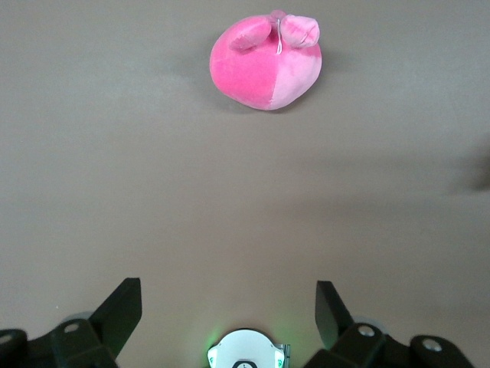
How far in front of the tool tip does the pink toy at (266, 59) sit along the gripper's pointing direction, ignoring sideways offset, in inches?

11.2in ahead.

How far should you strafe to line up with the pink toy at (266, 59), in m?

It's 0.037m right.

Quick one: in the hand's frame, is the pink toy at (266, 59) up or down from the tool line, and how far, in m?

It's 0.223m up in the gripper's frame.

